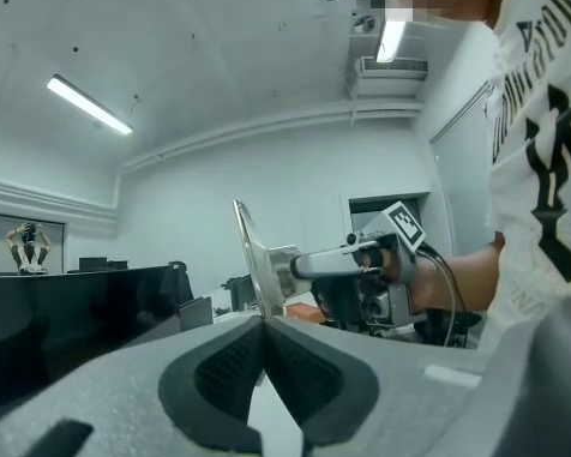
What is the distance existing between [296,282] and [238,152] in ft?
9.128

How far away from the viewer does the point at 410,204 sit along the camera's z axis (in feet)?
8.282

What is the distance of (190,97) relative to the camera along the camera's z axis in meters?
2.055

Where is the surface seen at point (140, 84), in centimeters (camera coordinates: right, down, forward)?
(-182.5, -192.8, 154.7)

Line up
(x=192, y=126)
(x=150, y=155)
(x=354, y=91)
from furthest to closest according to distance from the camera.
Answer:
1. (x=192, y=126)
2. (x=150, y=155)
3. (x=354, y=91)

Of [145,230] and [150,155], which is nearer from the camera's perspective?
[150,155]

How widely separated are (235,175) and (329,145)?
55.99 inches

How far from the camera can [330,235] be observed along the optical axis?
232.2cm

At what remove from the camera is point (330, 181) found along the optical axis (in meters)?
2.387

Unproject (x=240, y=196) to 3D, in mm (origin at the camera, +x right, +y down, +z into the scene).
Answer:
(-645, -473, 2536)

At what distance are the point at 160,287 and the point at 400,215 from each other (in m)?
0.581

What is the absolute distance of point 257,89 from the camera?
220.1cm

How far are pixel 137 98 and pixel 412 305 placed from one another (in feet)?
10.970

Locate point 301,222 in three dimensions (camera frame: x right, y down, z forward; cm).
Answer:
(21.4, -7.9, 238.9)

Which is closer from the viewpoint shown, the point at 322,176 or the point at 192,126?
the point at 322,176

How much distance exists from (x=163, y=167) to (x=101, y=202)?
142.4 centimetres

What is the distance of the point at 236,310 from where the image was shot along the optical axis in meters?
1.285

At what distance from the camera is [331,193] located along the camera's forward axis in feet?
7.775

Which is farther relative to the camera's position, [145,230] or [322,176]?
[145,230]

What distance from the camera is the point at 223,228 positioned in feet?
8.303

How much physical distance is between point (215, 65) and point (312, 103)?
158.8 cm

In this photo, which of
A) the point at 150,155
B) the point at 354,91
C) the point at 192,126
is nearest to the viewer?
the point at 354,91

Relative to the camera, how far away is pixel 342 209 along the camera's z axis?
2312mm
